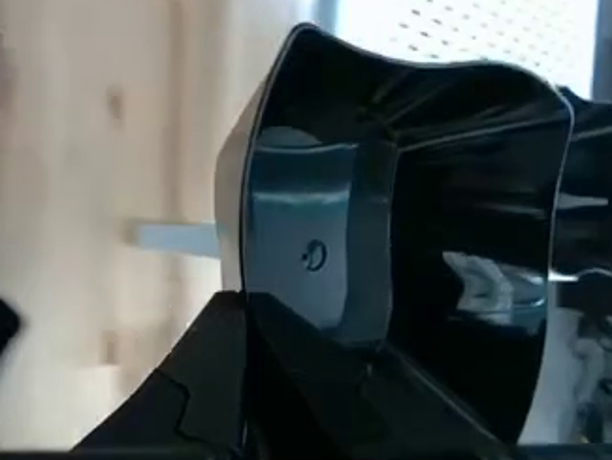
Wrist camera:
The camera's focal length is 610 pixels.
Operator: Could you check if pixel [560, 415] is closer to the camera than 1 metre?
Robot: nope
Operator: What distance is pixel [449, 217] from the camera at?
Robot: I'd estimate 174 millimetres.
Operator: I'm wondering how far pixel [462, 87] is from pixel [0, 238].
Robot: It's about 251 millimetres.
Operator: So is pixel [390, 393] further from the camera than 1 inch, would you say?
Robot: yep
